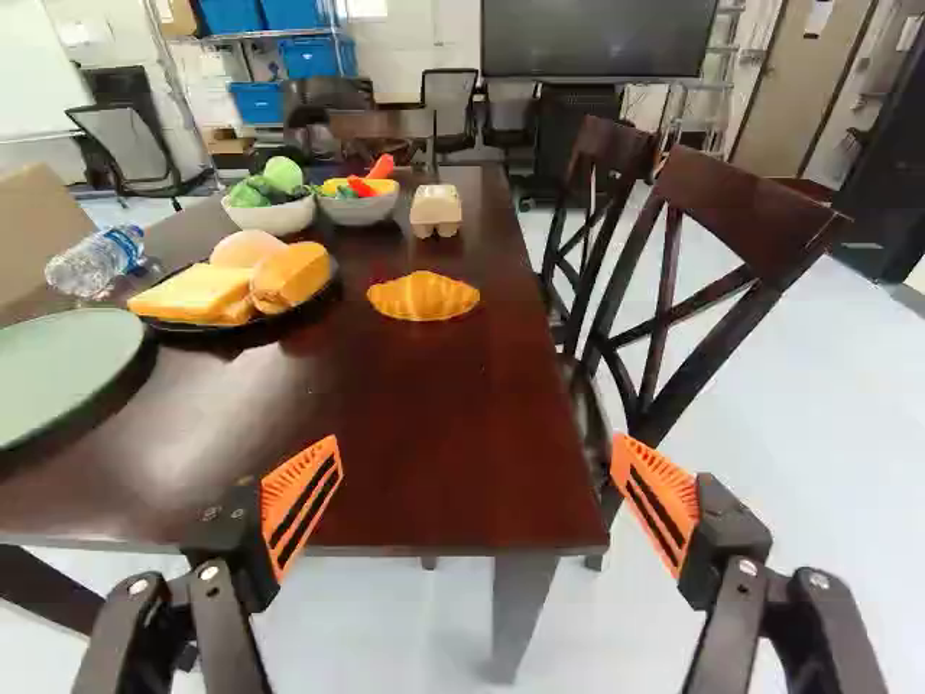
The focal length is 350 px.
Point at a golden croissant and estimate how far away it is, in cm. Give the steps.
Pixel: (422, 295)
Edges: (367, 295), (479, 295)
Apparent size = 479 - 367 = 112 px
True size: about 14.5 cm
Distance from the camera = focal length * true size / apparent size = 350 * 14.5 / 112 = 45.3 cm
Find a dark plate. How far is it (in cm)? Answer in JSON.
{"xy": [178, 328], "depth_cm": 40.6}
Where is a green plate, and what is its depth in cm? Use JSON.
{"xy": [81, 357], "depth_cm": 38.4}
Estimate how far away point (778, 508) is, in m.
0.960
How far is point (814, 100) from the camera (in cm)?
353.0
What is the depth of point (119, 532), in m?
0.236
